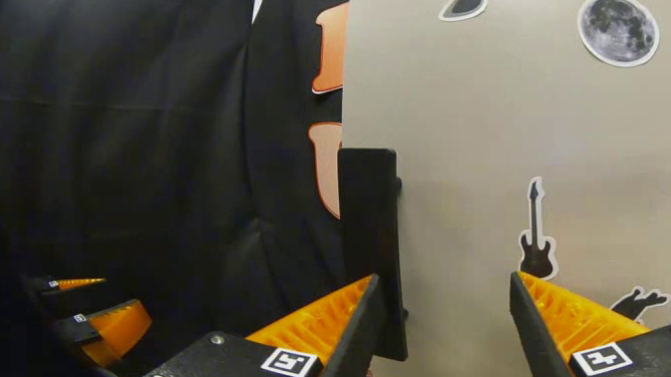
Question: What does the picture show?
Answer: A gripper with orange fingers is in front of a pale panel with a black handle and several stickers, beside a black cloth.

Question: Nearer to camera: the spot at pixel x=433, y=97, or the pale sticker-covered cabinet door at x=601, y=166?
Answer: The pale sticker-covered cabinet door at x=601, y=166

Question: Tell me the distance between the camera and the spot at pixel x=258, y=135.
Answer: Roughly 32.3in

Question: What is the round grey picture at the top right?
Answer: It is a sticker of the moon.

Question: dist the spot at pixel x=433, y=97 to the pale sticker-covered cabinet door at x=601, y=166?
Answer: Roughly 4.6in

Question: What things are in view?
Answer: Gripper fingers, pale panel, black handle, stickers, black cloth

Question: How far does the spot at pixel x=270, y=90 lie from the point of view of this shot?
Answer: Roughly 31.2in

